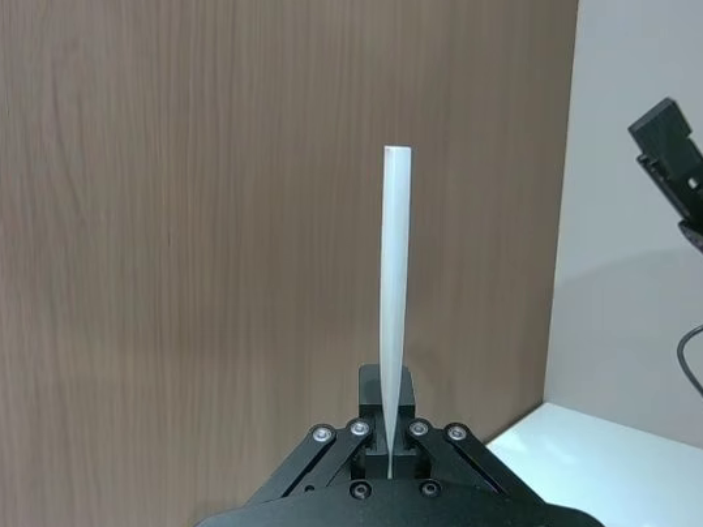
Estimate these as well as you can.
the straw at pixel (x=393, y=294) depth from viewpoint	15.4 centimeters
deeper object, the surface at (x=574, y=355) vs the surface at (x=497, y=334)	The surface at (x=574, y=355)
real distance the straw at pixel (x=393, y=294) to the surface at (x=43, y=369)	20.0 centimeters
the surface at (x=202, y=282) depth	31.9 centimeters
